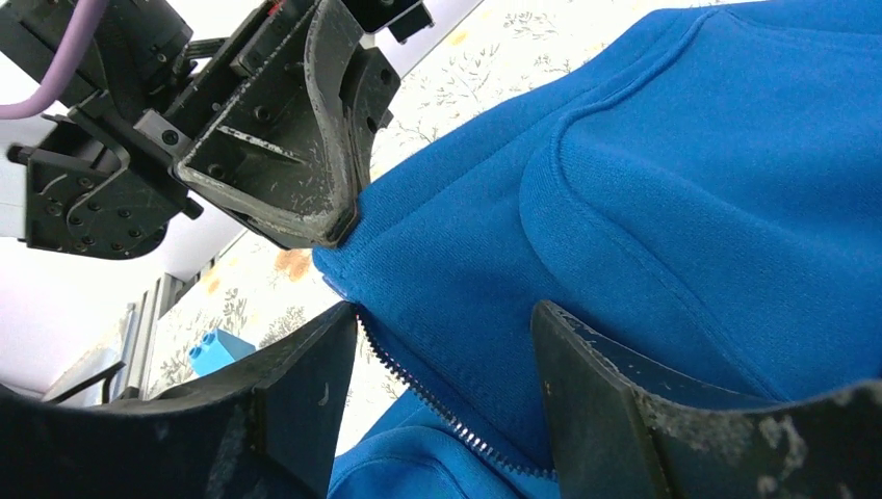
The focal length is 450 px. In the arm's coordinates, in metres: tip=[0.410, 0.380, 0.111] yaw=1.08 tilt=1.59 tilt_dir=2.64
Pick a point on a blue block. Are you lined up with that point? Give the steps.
Blue block: at (222, 348)
Spot straight below the gripper: (442, 309)
Offset right in the image ≈ -0.248 m
Offset up in the image ≈ 0.089 m (as if seen from straight overhead; perspective puts the point's pixel below the landing spot)
Image right, in the arm's axes = (cos(yaw), sin(yaw)) = (cos(1.08), sin(1.08)) = (0.471, 0.882)
Image up, in the arm's axes = (-sin(yaw), cos(yaw)) = (-0.882, 0.471)
Move = offset right * image right + offset up * image up = -0.248 * (0.471, 0.882) + 0.089 * (-0.882, 0.471) = (-0.195, -0.177) m
Target = tip + move = (0.410, 0.380) + (-0.195, -0.177) = (0.215, 0.203) m
Distance to move = sqrt((-0.195)^2 + (-0.177)^2) = 0.263 m
Lined up (within 0.02 m)? 0.263 >= 0.02, so no
